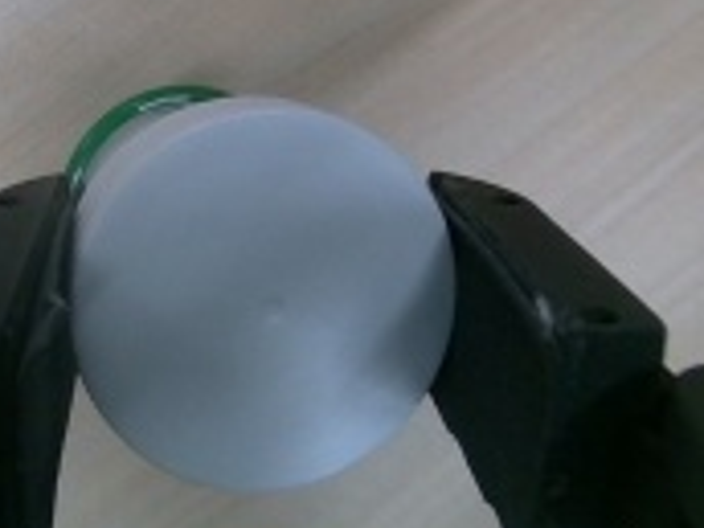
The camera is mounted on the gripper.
Prompt: What is the distance between the camera and the white-capped bottle near [251, 288], in cm? Write numbers in words.
Response: Eight centimetres

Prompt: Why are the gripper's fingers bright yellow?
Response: They are black, not yellow.

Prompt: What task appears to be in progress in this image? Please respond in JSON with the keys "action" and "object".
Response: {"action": "grasping", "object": "round container with a whitish top"}

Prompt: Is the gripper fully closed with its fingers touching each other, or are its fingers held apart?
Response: The gripper's fingers are held apart.

